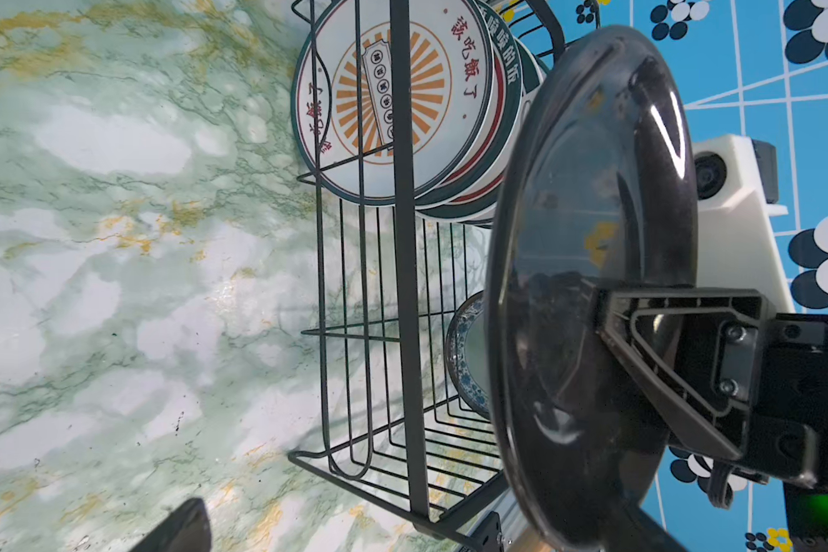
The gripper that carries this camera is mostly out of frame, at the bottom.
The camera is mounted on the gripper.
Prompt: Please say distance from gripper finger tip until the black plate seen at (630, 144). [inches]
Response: About 6 in.

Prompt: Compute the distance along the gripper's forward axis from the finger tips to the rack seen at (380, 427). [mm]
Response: 273 mm or so.

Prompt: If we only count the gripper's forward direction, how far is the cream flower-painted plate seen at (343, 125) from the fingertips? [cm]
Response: The cream flower-painted plate seen at (343, 125) is 33 cm ahead.

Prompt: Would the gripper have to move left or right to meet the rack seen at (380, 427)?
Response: Left, no doubt.

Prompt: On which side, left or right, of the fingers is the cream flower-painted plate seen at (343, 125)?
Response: Looks like left.

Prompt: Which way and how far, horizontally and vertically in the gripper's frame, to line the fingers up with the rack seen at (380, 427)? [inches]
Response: To center the rack seen at (380, 427) on the tool axis, the gripper moves 1 in to the left and 10 in down.

